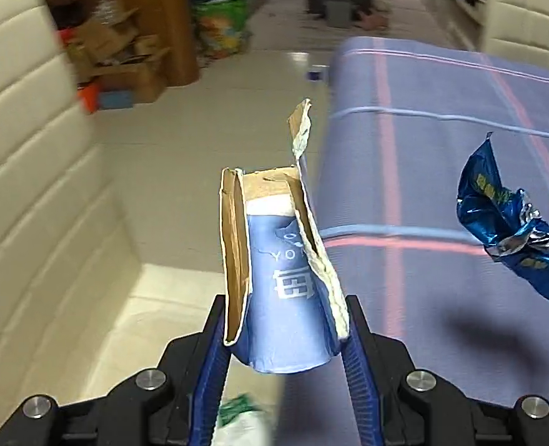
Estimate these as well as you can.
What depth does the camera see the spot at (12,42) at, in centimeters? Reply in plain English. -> It's roughly 29.7 cm from the lens.
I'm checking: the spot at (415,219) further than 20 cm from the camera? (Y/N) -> Y
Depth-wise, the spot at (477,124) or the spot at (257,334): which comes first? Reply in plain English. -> The closer one is the spot at (257,334).
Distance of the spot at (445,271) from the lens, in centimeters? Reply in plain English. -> Maybe 21.6 cm.
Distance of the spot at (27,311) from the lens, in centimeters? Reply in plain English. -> I'd estimate 36.4 cm.
